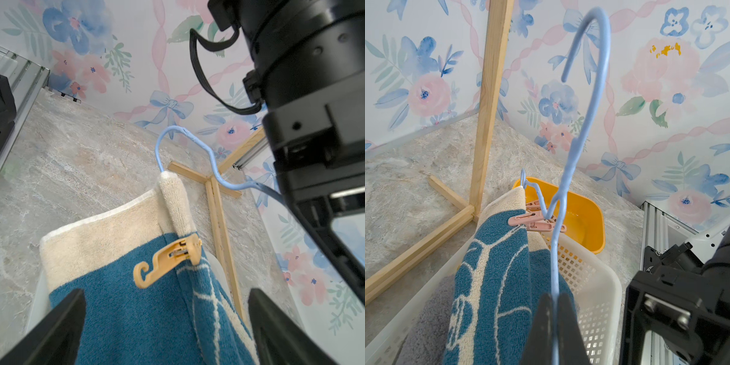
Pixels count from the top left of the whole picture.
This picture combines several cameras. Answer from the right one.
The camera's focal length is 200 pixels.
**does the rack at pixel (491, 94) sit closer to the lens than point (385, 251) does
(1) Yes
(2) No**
1

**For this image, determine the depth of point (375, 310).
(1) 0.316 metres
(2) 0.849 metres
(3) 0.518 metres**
1

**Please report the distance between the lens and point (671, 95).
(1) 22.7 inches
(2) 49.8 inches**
1

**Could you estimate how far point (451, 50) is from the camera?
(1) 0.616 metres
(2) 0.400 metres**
1

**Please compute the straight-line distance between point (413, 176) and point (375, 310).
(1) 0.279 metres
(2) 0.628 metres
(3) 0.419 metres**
1

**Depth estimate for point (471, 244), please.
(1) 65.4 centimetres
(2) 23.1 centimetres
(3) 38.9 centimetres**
2

